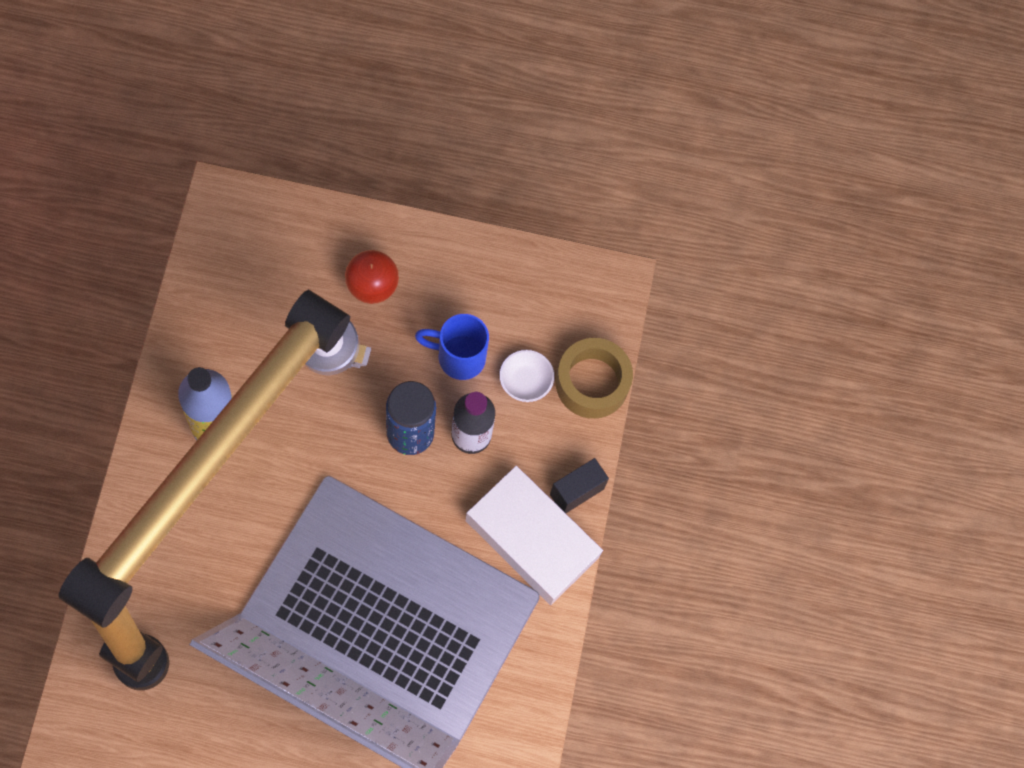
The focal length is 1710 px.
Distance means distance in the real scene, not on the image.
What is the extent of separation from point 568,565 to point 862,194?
4.443 ft

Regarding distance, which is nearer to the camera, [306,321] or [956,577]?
[306,321]

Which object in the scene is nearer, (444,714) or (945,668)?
(444,714)

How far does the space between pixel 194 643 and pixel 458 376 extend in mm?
575

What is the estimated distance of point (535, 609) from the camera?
2399mm

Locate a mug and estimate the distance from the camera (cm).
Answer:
[459,345], 250.9 cm

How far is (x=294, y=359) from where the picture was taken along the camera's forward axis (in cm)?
207.0

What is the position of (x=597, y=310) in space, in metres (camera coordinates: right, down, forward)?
(0.127, -0.109, 2.545)

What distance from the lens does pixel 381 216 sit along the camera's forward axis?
256.9cm

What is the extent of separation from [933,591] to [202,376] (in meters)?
1.542

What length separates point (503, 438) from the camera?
8.115 feet

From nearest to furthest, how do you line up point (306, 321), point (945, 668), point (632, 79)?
point (306, 321), point (945, 668), point (632, 79)

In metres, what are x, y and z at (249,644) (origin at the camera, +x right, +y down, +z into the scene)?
(-0.345, 0.342, 2.247)

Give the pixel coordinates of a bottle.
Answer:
(473, 423)

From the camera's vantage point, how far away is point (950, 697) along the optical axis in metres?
3.095

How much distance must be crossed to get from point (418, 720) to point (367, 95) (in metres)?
1.503

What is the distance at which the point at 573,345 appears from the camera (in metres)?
2.474

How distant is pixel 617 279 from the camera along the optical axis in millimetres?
2562

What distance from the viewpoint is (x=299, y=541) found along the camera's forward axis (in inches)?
94.29
